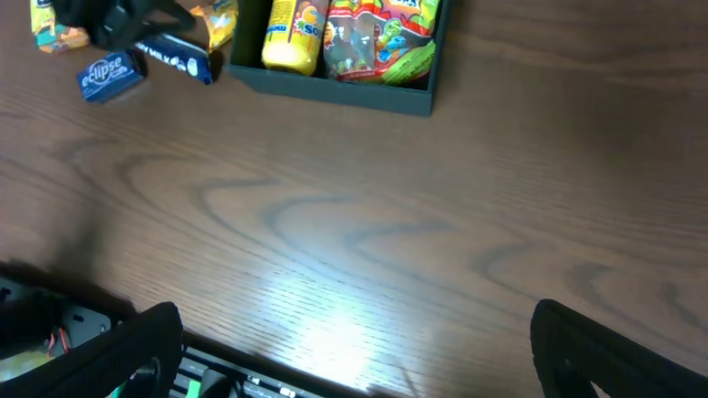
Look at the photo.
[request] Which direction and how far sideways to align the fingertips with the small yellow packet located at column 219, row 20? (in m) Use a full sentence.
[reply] Measured sideways from the fingers, the position of the small yellow packet located at column 219, row 20 is 0.147 meters left.
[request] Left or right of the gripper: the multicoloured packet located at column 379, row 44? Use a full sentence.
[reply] Measured against the claw, the multicoloured packet located at column 379, row 44 lies right.
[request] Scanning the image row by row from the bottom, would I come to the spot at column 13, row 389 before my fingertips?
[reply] Yes.
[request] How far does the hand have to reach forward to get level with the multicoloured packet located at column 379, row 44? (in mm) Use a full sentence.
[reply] Moving straight along its axis, the tool tip reaches the level of the multicoloured packet located at column 379, row 44 after 319 millimeters.
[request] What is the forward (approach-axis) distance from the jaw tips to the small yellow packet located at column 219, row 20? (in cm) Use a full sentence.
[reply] The axial distance from the jaws to the small yellow packet located at column 219, row 20 is 36.4 centimeters.
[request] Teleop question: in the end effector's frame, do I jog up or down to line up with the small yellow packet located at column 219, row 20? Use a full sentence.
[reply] In the tool frame, pointing straight at the small yellow packet located at column 219, row 20 requires the gripper to move up.
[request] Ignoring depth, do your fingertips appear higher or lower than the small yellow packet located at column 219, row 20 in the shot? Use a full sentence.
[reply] The fingertips are lower in the shot.
